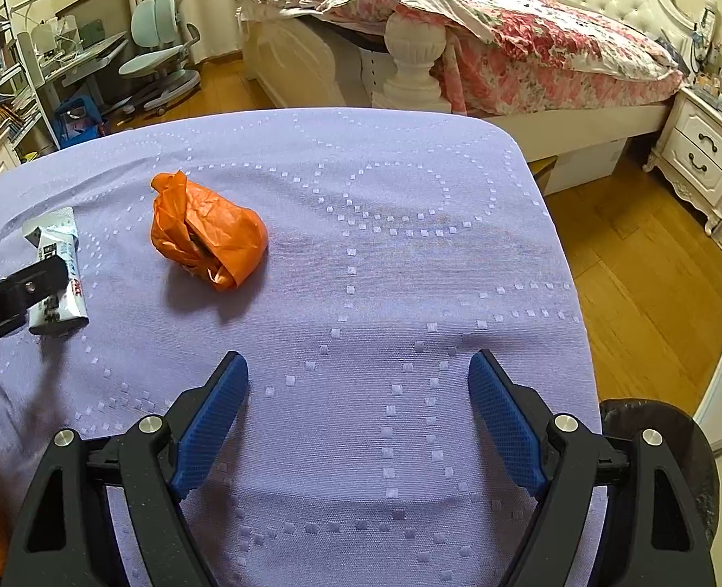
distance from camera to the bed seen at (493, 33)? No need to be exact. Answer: About 38 cm
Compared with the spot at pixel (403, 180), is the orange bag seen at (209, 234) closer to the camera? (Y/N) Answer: Y
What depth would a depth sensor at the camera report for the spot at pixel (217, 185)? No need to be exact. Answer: About 18 cm
